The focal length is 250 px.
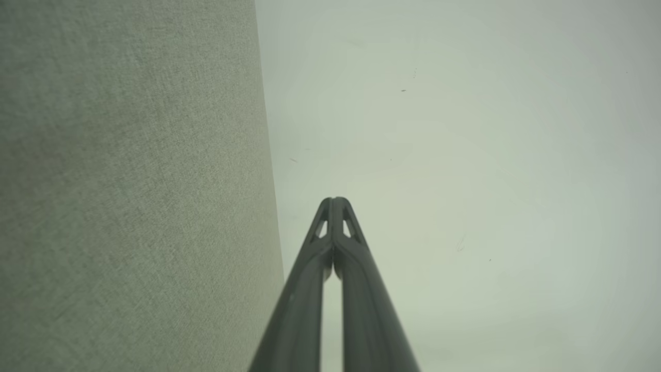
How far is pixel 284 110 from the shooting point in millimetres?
543

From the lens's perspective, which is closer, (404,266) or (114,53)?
(114,53)

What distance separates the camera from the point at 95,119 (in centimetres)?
10.2

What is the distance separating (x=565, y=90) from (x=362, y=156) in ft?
1.384

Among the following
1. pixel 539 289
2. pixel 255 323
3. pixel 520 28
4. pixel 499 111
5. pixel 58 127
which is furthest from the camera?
pixel 539 289

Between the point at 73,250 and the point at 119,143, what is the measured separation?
0.049 metres

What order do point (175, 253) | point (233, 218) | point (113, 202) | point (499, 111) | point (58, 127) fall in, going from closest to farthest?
point (58, 127) → point (113, 202) → point (175, 253) → point (233, 218) → point (499, 111)

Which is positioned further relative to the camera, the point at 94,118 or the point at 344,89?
the point at 344,89

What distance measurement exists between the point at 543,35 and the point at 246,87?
1.751 feet

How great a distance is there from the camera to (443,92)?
496mm

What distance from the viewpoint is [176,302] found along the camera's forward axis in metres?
0.165

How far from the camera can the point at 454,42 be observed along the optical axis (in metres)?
0.451

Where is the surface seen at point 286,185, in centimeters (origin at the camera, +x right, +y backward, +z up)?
(-10.7, -64.3, -1.9)

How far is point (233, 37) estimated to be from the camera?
21.0cm

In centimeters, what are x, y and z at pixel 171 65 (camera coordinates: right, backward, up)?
(-8.9, -14.1, 6.4)

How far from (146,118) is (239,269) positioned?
0.190 m

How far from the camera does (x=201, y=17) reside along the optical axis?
16.3cm

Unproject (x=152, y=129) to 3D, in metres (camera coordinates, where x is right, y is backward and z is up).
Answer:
(-0.094, -0.132, 0.026)

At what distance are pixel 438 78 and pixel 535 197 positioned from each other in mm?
397

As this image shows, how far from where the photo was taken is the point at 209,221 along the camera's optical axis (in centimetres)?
19.8

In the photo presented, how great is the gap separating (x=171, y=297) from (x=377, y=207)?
545 millimetres

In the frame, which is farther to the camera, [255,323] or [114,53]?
[255,323]

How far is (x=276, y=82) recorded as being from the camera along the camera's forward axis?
0.515m
